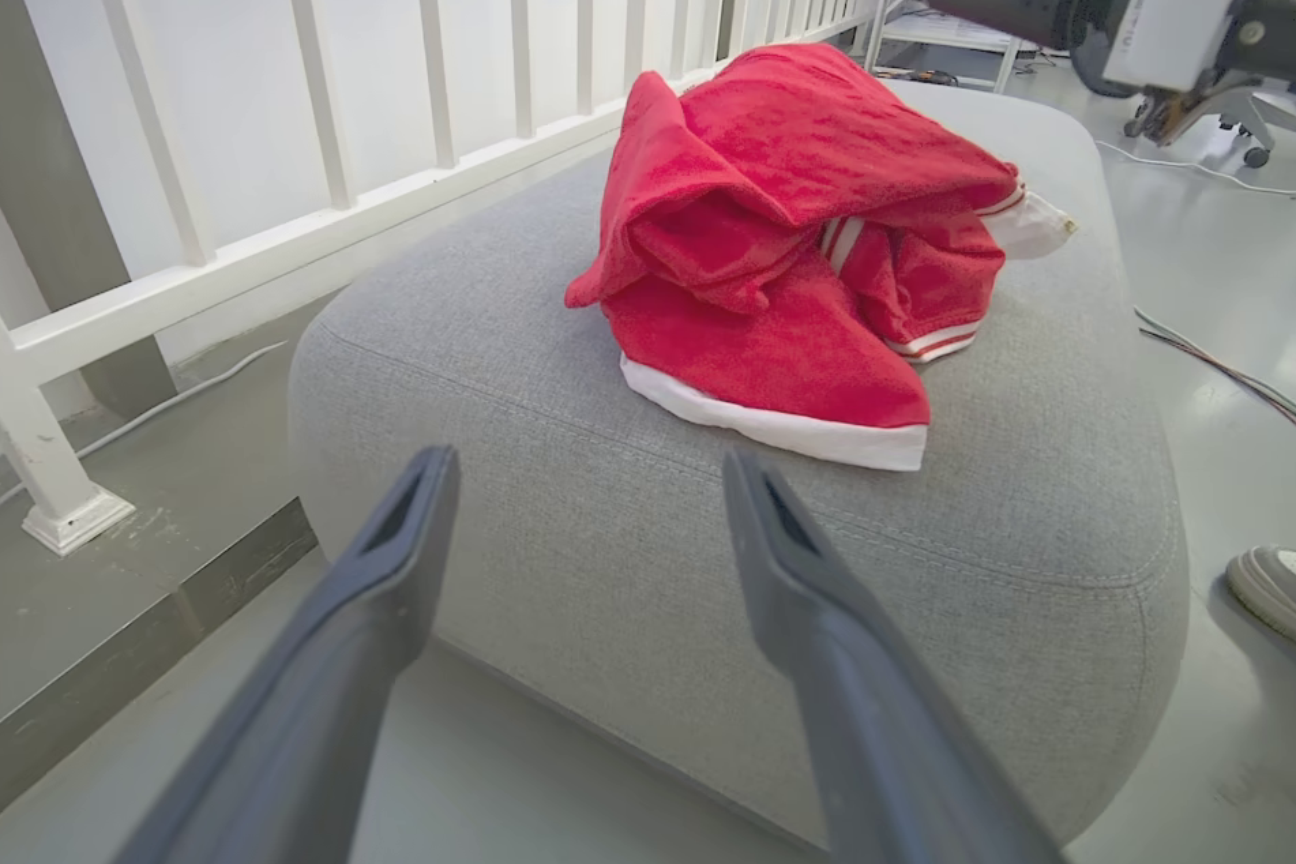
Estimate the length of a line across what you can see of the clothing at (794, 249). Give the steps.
Actual size ~ 19.2 cm
Endpoints: (683, 420), (896, 94)
Size in pixels = sqrt((896 - 683)**2 + (420 - 94)**2) = 389 px
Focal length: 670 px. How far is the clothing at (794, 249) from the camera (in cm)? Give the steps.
Distance from the camera = focal length * actual size / size in pixels = 670 * 19.2 / 389 = 33.1 cm
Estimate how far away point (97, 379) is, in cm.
78.7
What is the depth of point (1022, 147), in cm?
70.6
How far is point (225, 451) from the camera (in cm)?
72.2
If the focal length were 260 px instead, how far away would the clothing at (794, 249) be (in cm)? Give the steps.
Distance from the camera = focal length * actual size / size in pixels = 260 * 19.2 / 389 = 12.8 cm
